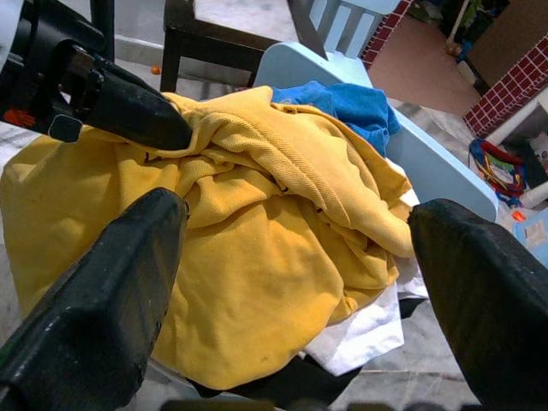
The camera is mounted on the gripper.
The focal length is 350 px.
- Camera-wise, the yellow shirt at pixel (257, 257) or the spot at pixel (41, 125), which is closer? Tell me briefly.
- The closer one is the spot at pixel (41, 125).
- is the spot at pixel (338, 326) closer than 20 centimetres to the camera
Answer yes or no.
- No
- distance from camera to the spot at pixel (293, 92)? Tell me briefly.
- It's 39.5 centimetres away.
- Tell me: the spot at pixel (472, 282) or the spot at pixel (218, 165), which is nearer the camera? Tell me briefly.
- The spot at pixel (472, 282) is in front.
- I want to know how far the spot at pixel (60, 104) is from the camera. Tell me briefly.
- I'd estimate 16.6 centimetres.
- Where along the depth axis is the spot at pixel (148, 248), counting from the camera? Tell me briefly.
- I'd estimate 7.2 centimetres.
